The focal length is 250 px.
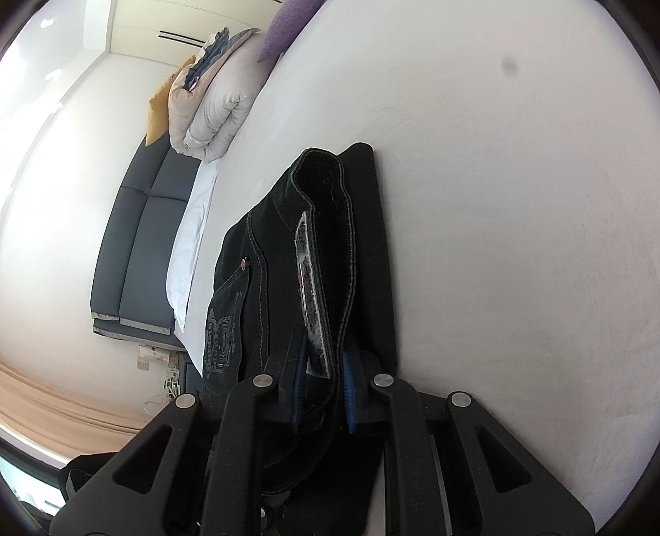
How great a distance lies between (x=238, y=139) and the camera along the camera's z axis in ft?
2.579

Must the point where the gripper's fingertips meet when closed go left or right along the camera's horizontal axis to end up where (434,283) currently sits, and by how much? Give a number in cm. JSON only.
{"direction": "right", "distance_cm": 4.5}

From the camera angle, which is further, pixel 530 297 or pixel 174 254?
pixel 174 254

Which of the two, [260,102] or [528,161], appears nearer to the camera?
[528,161]

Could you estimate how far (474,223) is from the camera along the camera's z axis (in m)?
0.087

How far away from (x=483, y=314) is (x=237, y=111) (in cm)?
102.4

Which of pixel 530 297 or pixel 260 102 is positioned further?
pixel 260 102

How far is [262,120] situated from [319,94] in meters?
0.327

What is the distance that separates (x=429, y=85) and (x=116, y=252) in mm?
1629

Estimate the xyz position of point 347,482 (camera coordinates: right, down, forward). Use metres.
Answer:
(0.011, 0.095, 0.083)

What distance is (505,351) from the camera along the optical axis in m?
0.067

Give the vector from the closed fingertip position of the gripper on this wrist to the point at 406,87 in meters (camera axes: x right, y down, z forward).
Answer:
(0.054, -0.156, 0.001)

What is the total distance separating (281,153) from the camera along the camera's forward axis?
1.010 feet

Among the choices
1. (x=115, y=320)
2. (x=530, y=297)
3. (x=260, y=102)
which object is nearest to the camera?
(x=530, y=297)

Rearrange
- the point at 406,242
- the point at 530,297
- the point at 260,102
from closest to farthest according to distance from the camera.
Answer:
the point at 530,297
the point at 406,242
the point at 260,102

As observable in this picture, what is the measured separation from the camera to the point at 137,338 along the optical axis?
1127 mm

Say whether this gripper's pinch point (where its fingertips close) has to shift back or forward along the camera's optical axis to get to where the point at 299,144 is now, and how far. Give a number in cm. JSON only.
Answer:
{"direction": "forward", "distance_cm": 12.6}

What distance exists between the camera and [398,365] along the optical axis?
0.104 m

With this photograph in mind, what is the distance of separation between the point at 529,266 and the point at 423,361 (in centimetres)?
5.7

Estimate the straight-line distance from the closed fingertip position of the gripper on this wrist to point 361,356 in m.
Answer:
0.043

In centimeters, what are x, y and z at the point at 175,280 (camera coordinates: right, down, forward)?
(-70.5, 5.8, 106.8)

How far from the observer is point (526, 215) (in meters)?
0.069

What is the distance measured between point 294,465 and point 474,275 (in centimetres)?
10.3

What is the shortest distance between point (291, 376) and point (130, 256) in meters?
1.565

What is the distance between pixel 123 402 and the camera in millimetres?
1036

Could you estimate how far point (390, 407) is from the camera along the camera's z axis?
5.9cm

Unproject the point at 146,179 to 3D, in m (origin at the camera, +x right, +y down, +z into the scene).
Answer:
(-1.138, -0.573, 1.280)
